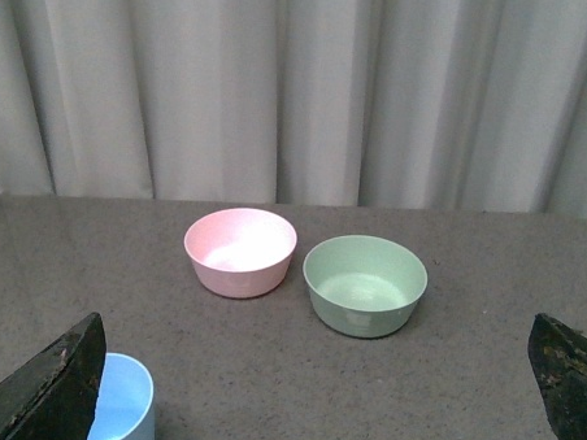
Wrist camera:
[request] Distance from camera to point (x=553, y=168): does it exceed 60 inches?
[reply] No.
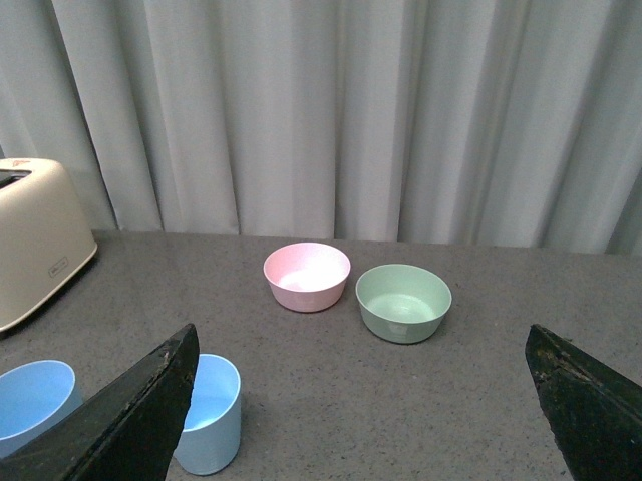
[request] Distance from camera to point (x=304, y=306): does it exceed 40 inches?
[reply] No.
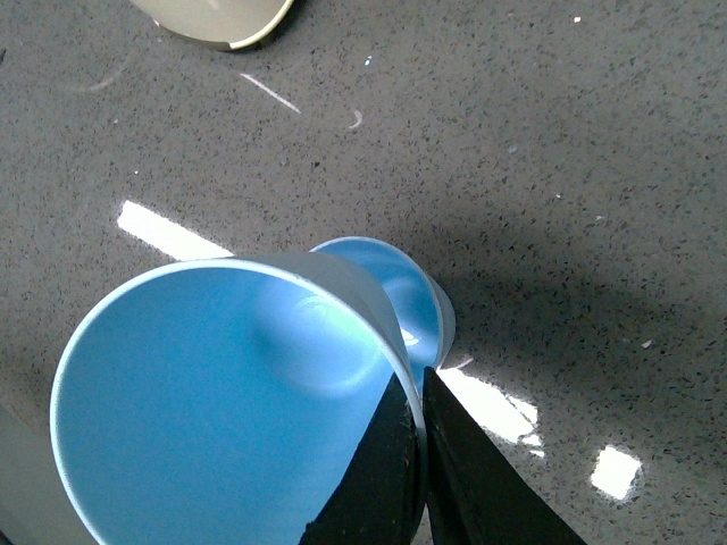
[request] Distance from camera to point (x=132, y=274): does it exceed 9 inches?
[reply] Yes.
